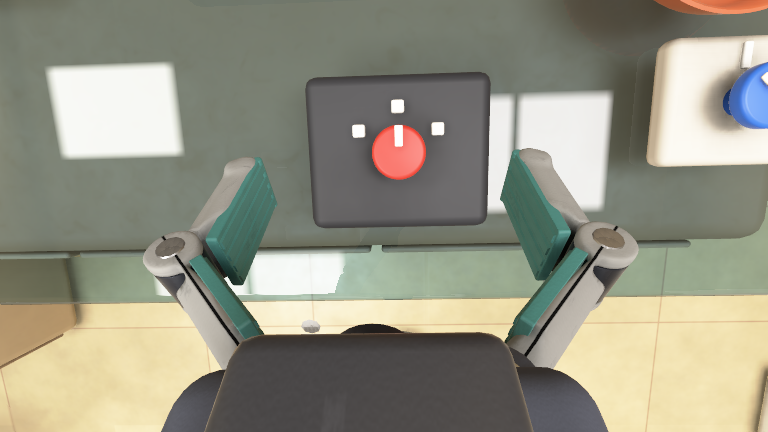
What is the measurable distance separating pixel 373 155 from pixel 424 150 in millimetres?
45

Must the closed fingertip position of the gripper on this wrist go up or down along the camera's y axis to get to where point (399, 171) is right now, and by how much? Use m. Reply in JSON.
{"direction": "up", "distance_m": 0.023}

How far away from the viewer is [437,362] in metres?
0.034

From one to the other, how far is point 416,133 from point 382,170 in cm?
4.3

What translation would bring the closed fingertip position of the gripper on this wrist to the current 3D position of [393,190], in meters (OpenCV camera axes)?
(0.008, -0.009, 0.188)

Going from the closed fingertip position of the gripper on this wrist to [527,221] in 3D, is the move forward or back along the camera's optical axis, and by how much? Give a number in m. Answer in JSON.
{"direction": "back", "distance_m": 0.021}

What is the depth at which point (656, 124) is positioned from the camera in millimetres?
324

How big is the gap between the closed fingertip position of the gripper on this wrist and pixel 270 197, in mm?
49

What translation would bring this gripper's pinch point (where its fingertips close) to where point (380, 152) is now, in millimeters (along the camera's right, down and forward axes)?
(-4, -40, 153)

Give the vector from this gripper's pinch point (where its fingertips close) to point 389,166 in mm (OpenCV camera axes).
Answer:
(4, -28, 155)

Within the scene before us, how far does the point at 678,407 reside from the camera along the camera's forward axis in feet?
3.889

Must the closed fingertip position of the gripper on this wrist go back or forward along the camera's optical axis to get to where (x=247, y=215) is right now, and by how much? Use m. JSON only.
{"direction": "back", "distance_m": 0.020}

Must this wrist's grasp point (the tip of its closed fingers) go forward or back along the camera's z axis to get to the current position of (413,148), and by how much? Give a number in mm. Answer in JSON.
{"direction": "forward", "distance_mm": 152}

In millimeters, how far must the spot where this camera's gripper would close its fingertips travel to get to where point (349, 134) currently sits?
194

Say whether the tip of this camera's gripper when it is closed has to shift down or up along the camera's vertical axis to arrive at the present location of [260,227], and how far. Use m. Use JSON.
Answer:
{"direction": "down", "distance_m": 0.021}

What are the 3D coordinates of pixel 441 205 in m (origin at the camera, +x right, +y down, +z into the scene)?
(0.057, -0.010, 0.325)

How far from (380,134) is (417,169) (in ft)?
0.146

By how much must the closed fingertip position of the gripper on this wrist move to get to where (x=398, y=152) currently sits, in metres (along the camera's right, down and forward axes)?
(0.012, -0.040, 0.153)

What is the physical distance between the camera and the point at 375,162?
0.954ft

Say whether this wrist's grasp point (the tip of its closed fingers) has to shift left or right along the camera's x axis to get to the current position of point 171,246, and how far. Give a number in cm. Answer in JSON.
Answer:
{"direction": "left", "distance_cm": 6.2}
